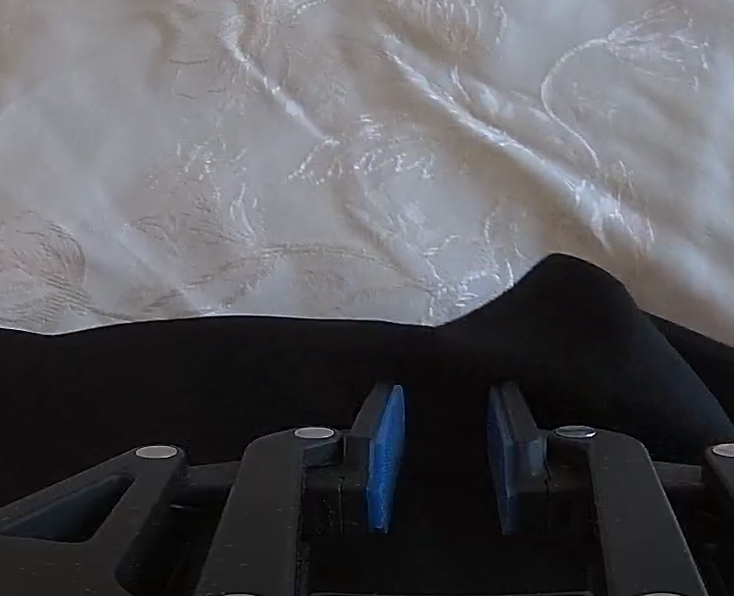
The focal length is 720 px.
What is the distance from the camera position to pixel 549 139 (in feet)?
0.777

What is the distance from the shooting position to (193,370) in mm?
172

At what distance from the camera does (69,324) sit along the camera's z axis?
21.3cm

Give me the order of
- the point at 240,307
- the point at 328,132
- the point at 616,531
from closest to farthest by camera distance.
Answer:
the point at 616,531 → the point at 240,307 → the point at 328,132

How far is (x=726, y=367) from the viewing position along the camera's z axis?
0.538 feet

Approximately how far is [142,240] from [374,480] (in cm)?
15.1

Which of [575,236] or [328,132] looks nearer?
[575,236]

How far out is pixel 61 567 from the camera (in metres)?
0.069

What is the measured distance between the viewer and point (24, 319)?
214mm

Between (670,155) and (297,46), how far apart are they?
0.144 meters

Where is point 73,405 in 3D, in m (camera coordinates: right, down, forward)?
(-0.074, 0.028, 0.169)

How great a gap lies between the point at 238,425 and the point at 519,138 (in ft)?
0.452

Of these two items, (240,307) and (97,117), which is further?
(97,117)

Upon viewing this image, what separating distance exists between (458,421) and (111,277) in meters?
0.125

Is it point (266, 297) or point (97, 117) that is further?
point (97, 117)

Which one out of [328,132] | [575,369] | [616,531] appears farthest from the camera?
[328,132]

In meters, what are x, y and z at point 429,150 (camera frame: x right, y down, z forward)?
(0.021, -0.049, 0.238)

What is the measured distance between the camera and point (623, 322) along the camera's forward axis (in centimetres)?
15.6

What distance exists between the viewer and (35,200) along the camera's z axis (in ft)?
0.775

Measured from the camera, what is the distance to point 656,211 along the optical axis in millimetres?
218

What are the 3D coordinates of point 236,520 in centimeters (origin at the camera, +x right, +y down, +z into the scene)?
(-1.5, 2.6, 8.0)

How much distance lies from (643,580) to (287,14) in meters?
0.259

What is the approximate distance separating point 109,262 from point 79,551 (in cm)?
16.4
